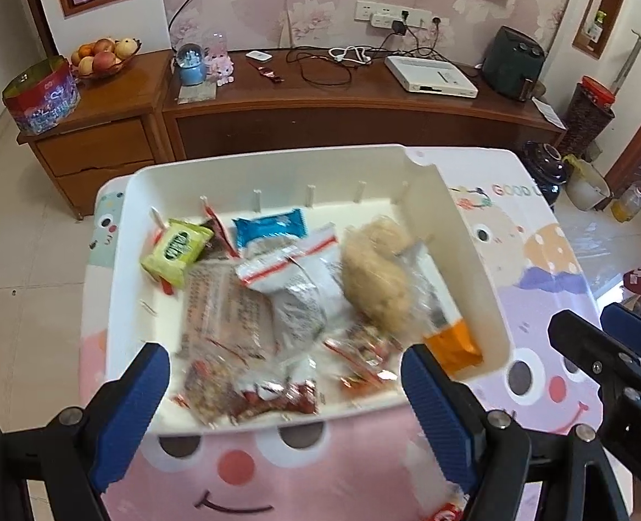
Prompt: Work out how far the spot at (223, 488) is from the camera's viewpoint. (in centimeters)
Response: 23.9

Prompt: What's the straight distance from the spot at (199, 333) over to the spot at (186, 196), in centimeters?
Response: 15.5

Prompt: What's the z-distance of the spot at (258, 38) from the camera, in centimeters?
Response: 113.3

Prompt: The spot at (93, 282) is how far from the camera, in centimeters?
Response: 31.9

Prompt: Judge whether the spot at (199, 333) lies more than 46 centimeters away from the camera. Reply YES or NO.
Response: NO

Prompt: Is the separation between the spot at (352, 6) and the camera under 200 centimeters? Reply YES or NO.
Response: YES

